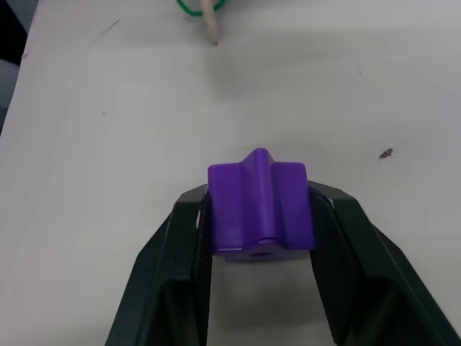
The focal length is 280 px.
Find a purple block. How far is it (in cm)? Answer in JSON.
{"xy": [261, 219], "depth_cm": 7.5}
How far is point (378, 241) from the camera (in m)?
0.06
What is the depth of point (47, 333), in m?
0.09
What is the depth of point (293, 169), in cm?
8.7
